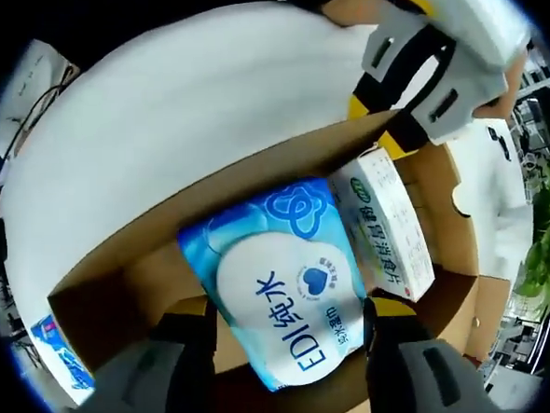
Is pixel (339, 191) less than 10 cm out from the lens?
No.
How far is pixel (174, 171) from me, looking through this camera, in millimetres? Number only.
160
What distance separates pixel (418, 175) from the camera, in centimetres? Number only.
13.0
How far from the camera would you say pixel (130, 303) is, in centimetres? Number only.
13.5
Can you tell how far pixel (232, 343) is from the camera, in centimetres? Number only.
14.8
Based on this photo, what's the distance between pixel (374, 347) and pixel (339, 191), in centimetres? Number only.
12.2
